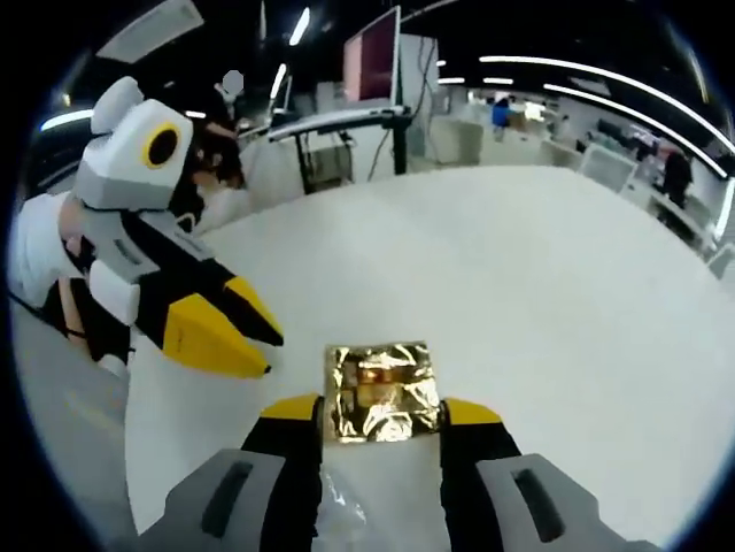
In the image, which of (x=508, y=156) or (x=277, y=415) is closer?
(x=277, y=415)

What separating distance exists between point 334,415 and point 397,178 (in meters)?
0.406

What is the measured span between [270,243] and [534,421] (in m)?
0.306

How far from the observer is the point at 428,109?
2.641 m

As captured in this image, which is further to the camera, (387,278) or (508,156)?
(508,156)

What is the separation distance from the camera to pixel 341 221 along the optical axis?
29.2 centimetres

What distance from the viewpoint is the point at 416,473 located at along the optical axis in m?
0.092

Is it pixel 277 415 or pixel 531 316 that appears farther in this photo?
pixel 531 316

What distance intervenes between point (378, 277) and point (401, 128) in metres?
0.505

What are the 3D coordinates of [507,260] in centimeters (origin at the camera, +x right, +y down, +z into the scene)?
(12.2, -2.4, 21.5)

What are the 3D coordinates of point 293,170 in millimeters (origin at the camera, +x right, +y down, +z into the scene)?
(-565, -726, 1341)

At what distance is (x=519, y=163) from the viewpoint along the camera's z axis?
1.867 meters

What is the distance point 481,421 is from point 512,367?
6.9 centimetres

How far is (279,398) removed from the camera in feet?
0.413

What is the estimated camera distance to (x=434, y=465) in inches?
3.71

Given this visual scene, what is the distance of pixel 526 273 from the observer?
199 mm

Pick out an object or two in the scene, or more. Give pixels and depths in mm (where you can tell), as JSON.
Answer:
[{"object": "table", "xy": [551, 265], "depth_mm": 206}, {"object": "monitor", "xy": [373, 52]}, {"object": "gold foil packet", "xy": [383, 391], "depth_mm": 121}]

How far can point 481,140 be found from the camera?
2242 millimetres
